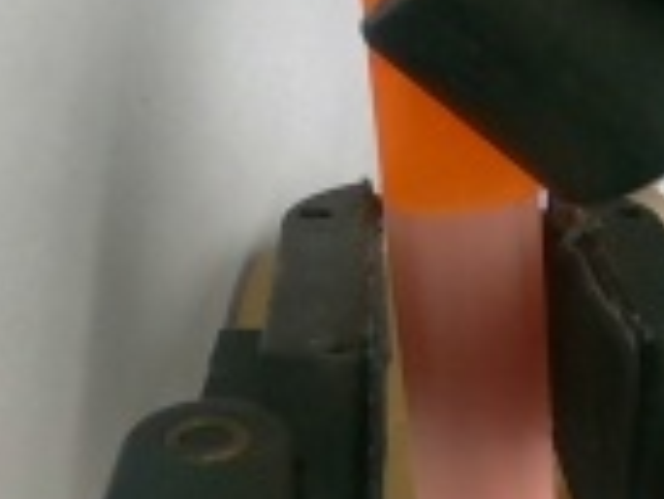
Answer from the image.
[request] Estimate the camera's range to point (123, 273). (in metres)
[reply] That's 0.213 metres.
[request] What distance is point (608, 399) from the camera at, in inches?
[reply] Approximately 3.1 inches.
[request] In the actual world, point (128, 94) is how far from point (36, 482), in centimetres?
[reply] roughly 7.9 centimetres
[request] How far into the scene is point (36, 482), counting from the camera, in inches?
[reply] About 7.6 inches from the camera.
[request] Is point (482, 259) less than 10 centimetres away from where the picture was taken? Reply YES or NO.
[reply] YES
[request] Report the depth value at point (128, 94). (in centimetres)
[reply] 21.9 centimetres, roughly.
